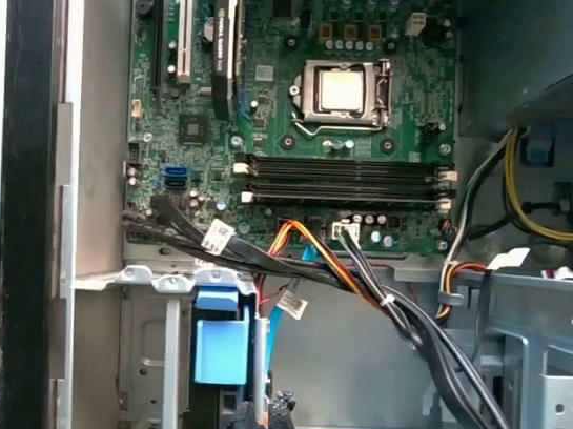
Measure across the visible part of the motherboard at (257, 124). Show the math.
Actual size ≈ 24.3 cm
Opposite edges: (130, 123), (453, 128)
Size in pixels = √((453 - 130)² + (128 - 123)²) = 323 px
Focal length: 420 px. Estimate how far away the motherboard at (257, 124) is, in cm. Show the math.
Depth = focal length × actual size / size in pixels = 420 × 24.3 / 323 = 31.6 cm
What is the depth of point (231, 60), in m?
0.240
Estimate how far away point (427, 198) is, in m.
0.301
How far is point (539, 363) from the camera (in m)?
0.214
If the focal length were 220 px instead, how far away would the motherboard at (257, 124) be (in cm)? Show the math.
Depth = focal length × actual size / size in pixels = 220 × 24.3 / 323 = 16.6 cm
